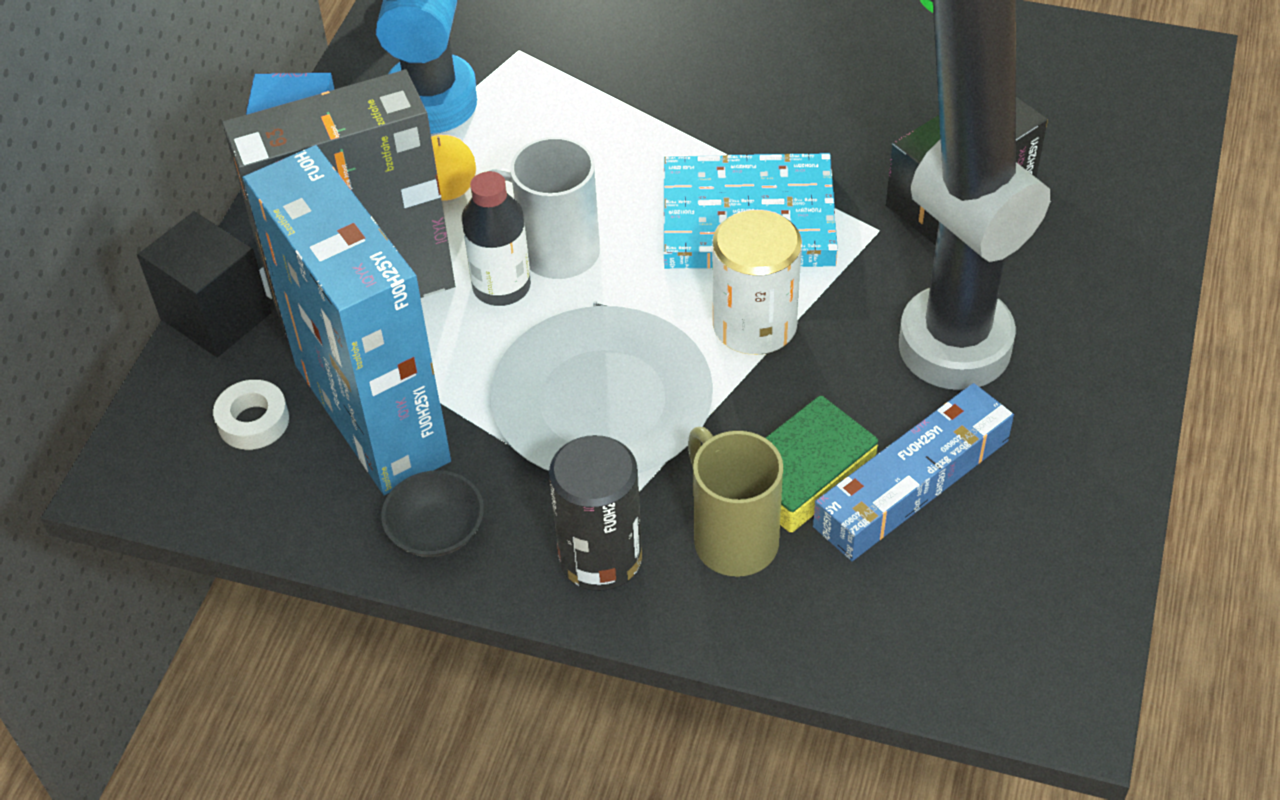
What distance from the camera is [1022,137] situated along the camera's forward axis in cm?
160.3

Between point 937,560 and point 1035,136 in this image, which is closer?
point 937,560

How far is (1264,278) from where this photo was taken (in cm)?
246.4

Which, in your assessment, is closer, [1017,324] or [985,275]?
[985,275]

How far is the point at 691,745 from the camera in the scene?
2.050 m

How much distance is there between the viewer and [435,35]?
1.647 meters

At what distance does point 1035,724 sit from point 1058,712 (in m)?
0.021

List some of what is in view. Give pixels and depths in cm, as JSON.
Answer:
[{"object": "bowl", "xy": [432, 513], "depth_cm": 145.7}]

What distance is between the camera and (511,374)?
1.532m

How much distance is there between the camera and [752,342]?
153.7 cm

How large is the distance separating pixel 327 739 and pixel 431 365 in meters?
0.818

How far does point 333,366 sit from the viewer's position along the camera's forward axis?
1.409m

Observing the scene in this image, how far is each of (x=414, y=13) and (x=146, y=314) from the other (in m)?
0.490

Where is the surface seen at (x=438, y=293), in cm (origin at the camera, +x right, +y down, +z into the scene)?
(-18.0, -9.5, 161.0)

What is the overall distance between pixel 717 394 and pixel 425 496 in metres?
0.263

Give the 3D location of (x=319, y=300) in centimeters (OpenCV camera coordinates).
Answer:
(-23.8, -7.4, 133.8)

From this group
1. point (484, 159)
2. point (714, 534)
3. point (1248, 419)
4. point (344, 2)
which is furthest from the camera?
point (344, 2)

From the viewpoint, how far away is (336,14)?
2873 millimetres
